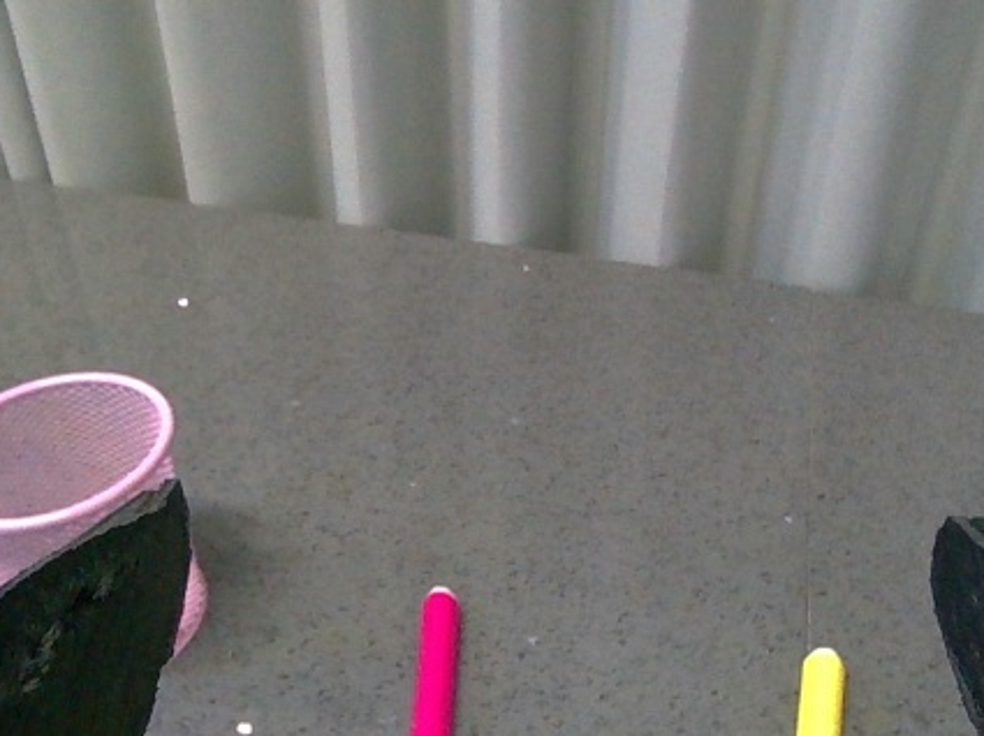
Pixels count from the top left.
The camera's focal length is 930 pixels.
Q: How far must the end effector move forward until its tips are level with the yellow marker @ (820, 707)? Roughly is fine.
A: About 15 cm.
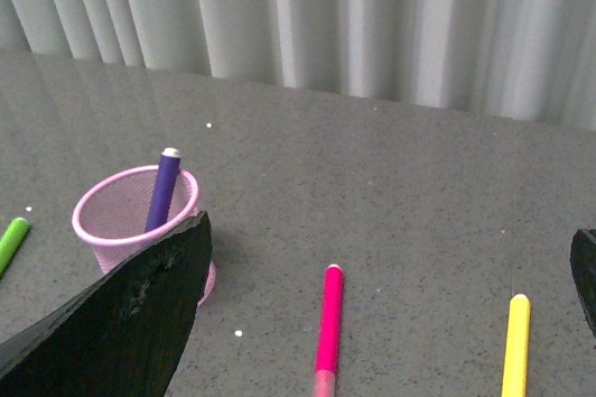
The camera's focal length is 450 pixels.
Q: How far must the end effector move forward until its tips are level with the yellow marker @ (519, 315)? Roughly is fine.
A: About 16 cm.
